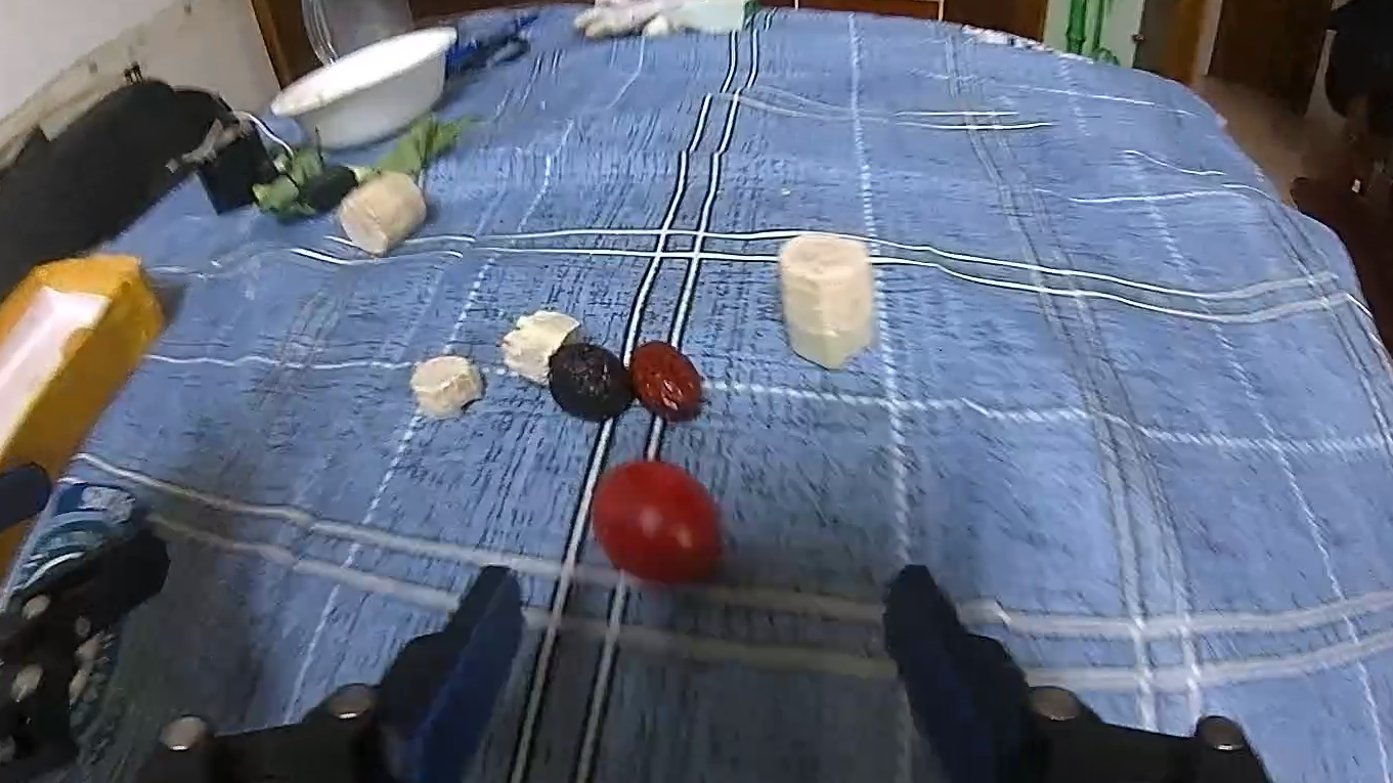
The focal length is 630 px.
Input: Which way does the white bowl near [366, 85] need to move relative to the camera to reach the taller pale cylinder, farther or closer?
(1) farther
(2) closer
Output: 2
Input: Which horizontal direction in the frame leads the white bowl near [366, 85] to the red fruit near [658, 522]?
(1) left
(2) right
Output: 2
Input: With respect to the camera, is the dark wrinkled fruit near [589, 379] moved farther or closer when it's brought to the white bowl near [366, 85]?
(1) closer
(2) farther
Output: 2
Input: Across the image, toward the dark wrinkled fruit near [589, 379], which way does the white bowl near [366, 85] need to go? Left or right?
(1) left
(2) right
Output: 2
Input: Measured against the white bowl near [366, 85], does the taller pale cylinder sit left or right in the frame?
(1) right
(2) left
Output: 1
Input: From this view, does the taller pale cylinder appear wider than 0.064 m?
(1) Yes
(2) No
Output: 2
